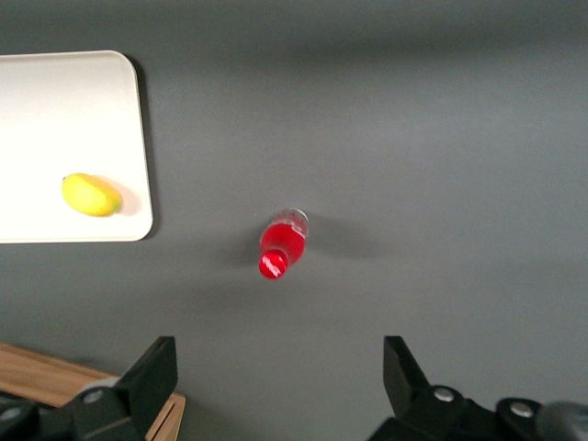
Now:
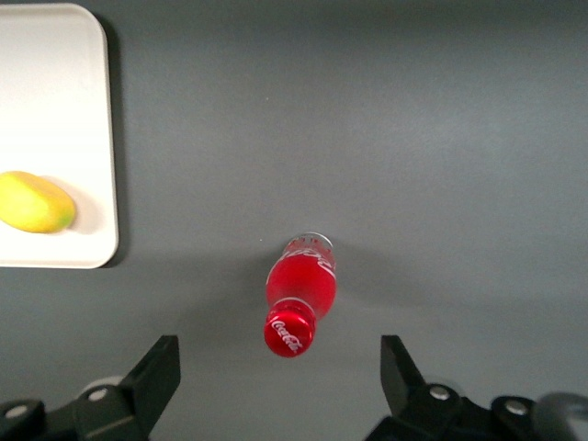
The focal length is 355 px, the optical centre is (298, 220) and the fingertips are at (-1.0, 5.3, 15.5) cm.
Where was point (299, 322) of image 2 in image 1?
[278, 262]
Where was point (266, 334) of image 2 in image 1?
[260, 266]
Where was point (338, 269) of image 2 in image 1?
[311, 233]
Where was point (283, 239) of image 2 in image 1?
[271, 214]
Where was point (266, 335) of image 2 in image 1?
[260, 266]
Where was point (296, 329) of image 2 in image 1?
[277, 264]
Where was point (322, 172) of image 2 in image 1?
[297, 165]
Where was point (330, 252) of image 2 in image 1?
[303, 221]
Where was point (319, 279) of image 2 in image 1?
[292, 238]
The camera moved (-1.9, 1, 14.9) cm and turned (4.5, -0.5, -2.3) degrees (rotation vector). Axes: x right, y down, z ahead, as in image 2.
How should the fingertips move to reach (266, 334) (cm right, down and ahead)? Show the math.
Match in image 1: (260, 266)
Lens distortion: small
Without the rotation = (260, 266) rotated by (-4.5, 0.5, 2.3) degrees = (260, 293)
Disparity in y = 293 - 334 = -41 px
Pixels from centre = 293 - 220 = 73 px
Depth = (focal length * move down - pixels from centre * move ahead) / disparity = (355 * 1 - 73 * 14.9) / (-41) = (355 - 1087.7) / (-41) = -732.7 / (-41) = 17.9 cm
Right of the camera = (x - centre x) * depth / focal length = (266 - 298) * 17.9 / 355 = -1.6 cm
Down from the camera = (y - centre y) * depth / focal length = (334 - 220) * 17.9 / 355 = 5.7 cm
Offset = (right, down, depth) - fingertips = (-1.6, 5.7, 17.9) - (-1.0, 5.3, 15.5) = (-0.6, 0.4, 2.4) cm
Between the fingers? no
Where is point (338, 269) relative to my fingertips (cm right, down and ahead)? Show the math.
Match in image 1: (311, 233)
Lens distortion: small
Without the rotation = (311, 233) rotated by (-4.5, 0.5, 2.3) degrees = (313, 262)
Disparity in x = 313 - 338 = -25 px
Pixels from centre = 313 - 298 = 15 px
Depth = (focal length * move right - pixels from centre * move ahead) / disparity = (355 * (-1.9) - 15 * 14.9) / (-25) = (-674.5 - 223.5) / (-25) = -898 / (-25) = 35.9 cm
Right of the camera = (x - centre x) * depth / focal length = (338 - 298) * 35.9 / 355 = 4.0 cm
Down from the camera = (y - centre y) * depth / focal length = (269 - 220) * 35.9 / 355 = 5.0 cm
Offset = (right, down, depth) - fingertips = (4.0, 5.0, 35.9) - (-1.0, 5.3, 15.5) = (5.0, -0.3, 20.4) cm
Between the fingers? no
